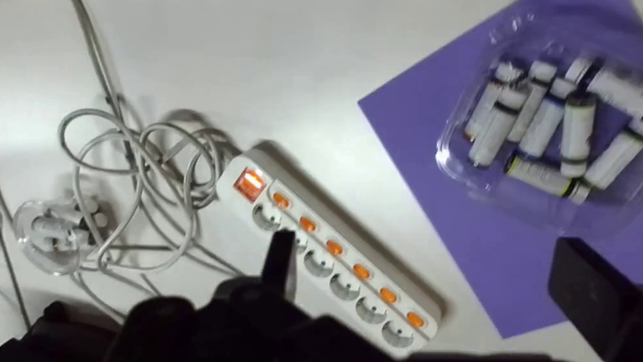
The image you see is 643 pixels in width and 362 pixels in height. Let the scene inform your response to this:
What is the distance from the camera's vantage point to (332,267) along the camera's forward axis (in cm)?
58.0

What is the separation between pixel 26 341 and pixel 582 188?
874mm

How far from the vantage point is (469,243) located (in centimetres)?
53.0

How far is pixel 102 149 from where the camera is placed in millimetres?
688

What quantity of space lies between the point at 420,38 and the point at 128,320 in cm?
43.6

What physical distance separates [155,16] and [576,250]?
56.3 centimetres

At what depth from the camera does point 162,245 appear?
0.712 metres

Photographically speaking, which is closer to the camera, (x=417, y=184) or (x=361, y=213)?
(x=417, y=184)

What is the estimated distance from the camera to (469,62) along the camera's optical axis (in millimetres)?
468

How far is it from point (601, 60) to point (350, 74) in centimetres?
23.8

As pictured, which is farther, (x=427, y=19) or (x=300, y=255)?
(x=300, y=255)

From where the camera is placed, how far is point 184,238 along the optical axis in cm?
68.8

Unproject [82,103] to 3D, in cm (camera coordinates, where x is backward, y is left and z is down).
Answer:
(-67.3, 32.9, -10.6)

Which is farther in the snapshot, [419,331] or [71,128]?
[71,128]

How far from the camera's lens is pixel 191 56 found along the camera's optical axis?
22.98 inches

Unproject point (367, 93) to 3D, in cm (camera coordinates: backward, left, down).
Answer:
(-51.9, -5.0, -9.5)

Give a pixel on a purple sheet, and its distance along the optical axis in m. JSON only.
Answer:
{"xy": [438, 175], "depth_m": 0.518}

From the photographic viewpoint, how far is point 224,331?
11.1 centimetres
